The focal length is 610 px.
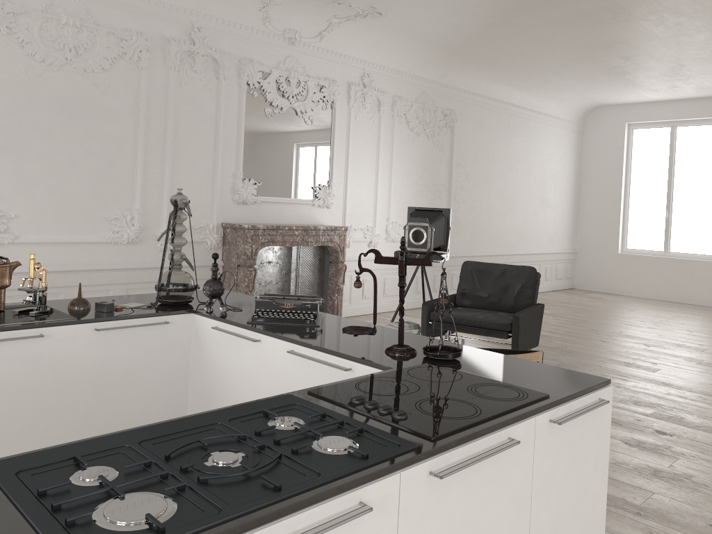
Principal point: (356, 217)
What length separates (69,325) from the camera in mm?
2878

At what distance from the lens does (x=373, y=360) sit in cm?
240

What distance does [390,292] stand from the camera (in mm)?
8859

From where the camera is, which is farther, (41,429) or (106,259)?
(106,259)

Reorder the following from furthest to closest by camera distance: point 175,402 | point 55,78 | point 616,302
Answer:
1. point 616,302
2. point 55,78
3. point 175,402

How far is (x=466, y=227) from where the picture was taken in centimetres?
1016

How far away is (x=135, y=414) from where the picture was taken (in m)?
3.13

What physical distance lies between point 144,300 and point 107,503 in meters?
2.47

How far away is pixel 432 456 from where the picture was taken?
154 centimetres

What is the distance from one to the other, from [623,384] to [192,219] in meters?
4.54

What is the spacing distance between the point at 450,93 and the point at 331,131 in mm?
2630

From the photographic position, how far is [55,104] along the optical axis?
5.56 m

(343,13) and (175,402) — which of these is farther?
(343,13)

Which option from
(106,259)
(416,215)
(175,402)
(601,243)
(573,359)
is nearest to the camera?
(175,402)

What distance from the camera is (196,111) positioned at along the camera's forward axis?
6.55 m

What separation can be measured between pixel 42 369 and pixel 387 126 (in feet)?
21.3

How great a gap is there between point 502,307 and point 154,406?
402cm

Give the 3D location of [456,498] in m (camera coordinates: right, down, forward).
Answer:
(0.26, 0.73, 1.60)

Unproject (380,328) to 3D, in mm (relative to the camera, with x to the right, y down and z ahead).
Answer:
(123, 550, 3053)

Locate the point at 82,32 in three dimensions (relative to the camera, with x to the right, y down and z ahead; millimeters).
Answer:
(-2531, -1716, 5687)

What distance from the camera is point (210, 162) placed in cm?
670

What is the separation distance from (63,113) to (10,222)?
1.08 metres
